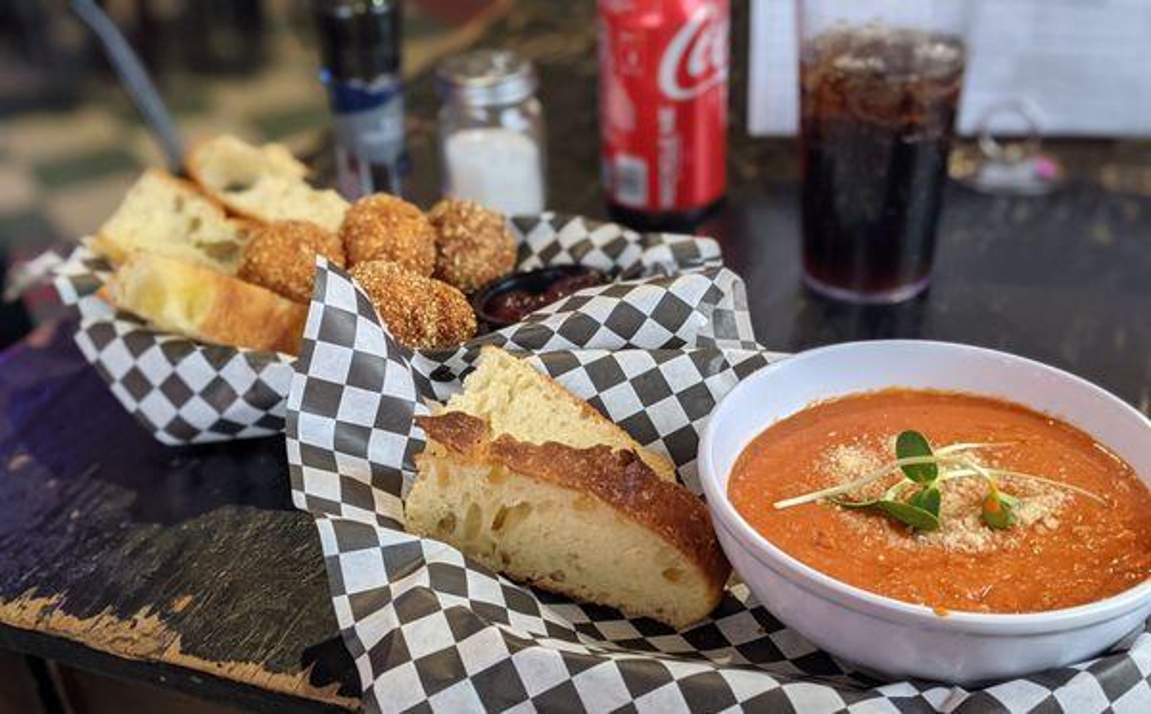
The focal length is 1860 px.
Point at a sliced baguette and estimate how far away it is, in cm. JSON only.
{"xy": [566, 519], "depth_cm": 59.4}
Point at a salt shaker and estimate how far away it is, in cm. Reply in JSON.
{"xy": [492, 131], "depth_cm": 85.6}
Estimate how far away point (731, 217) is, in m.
0.877
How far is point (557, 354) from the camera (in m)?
0.646
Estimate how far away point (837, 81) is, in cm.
75.1
